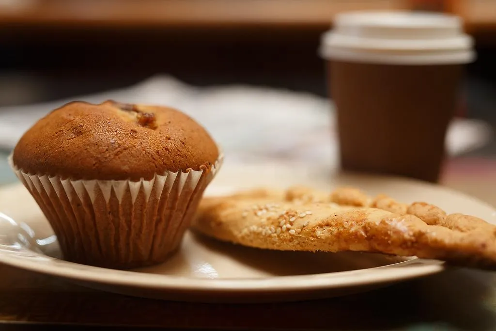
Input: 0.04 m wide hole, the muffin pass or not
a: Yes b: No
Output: b
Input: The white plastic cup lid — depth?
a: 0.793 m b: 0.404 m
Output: b
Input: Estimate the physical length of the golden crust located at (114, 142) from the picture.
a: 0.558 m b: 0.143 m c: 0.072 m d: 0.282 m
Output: c
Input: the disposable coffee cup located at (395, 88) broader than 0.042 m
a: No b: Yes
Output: b
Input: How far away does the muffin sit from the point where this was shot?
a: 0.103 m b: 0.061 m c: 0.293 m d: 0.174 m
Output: c
